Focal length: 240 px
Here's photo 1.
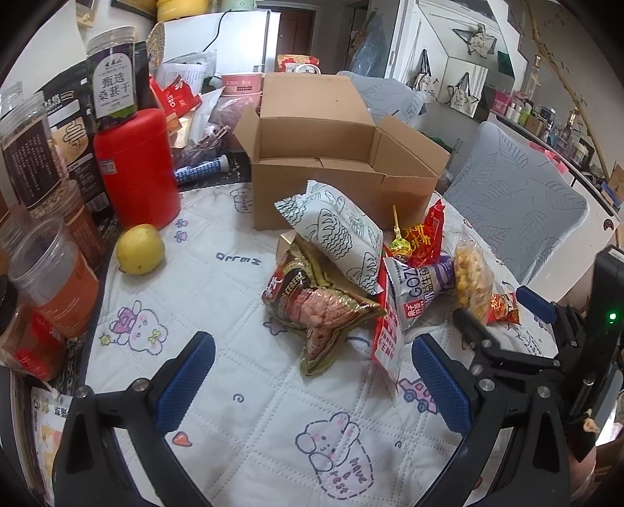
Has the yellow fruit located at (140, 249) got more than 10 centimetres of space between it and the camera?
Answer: Yes
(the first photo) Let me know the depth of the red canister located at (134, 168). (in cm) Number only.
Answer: 19.7
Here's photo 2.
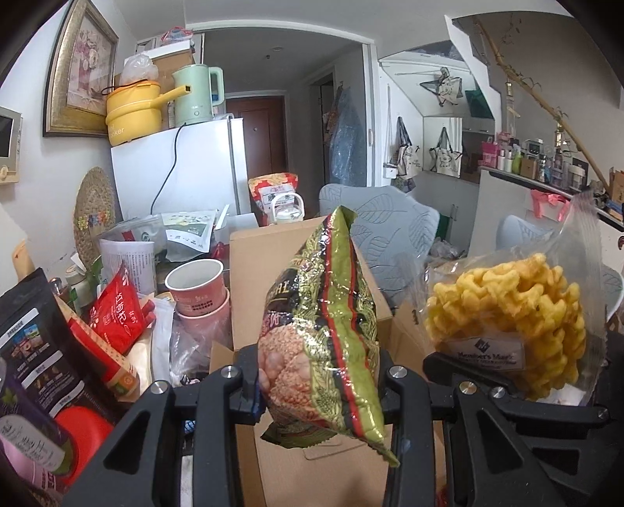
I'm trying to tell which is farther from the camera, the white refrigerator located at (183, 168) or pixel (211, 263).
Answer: white refrigerator located at (183, 168)
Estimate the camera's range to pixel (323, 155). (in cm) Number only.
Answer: 264.2
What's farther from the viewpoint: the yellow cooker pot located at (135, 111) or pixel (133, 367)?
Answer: yellow cooker pot located at (135, 111)
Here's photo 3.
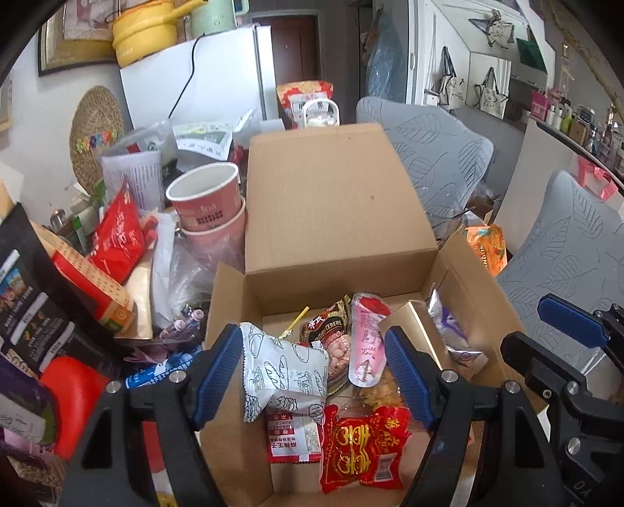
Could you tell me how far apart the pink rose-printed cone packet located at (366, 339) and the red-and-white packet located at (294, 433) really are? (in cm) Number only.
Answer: 12.1
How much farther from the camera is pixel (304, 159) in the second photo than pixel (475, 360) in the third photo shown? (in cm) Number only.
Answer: 287.7
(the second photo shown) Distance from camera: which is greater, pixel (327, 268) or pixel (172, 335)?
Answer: pixel (172, 335)
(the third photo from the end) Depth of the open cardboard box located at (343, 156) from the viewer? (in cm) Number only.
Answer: 45.8
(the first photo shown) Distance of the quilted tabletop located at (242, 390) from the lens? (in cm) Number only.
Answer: 16.3
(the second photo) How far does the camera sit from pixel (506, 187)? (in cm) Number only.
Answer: 105.8
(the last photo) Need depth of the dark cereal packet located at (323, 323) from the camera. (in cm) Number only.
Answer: 24.5
